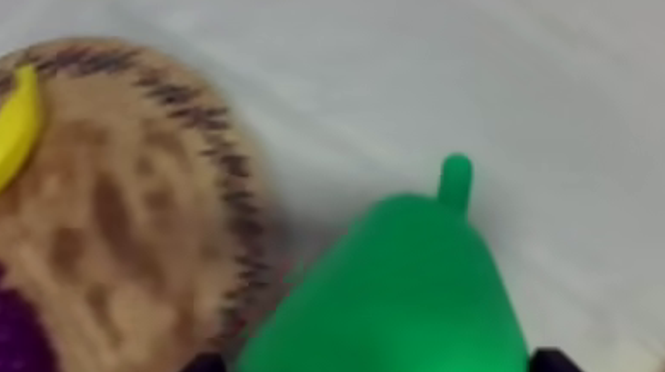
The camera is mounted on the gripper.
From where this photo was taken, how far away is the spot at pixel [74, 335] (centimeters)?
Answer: 39.4 centimeters
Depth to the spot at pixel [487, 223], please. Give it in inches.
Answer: 16.4 inches
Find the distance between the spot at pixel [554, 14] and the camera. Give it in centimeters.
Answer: 46.2 centimeters
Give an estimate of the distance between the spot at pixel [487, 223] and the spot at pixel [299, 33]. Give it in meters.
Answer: 0.182 meters
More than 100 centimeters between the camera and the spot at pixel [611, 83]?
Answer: No
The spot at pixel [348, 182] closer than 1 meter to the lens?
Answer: Yes
